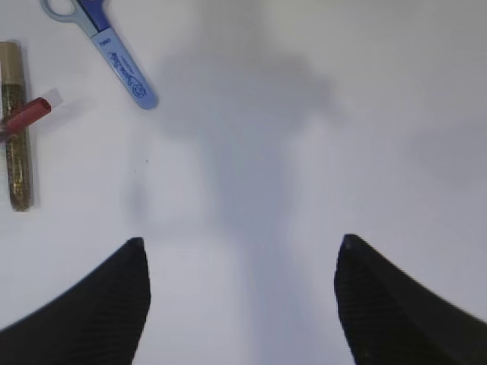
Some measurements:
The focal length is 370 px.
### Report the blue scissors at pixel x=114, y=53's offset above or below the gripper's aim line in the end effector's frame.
Up 1.3 inches

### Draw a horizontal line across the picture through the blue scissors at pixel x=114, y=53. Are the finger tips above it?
No

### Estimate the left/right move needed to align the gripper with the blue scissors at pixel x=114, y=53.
Left 3.8 inches

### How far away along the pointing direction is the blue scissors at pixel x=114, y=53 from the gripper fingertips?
8.3 inches

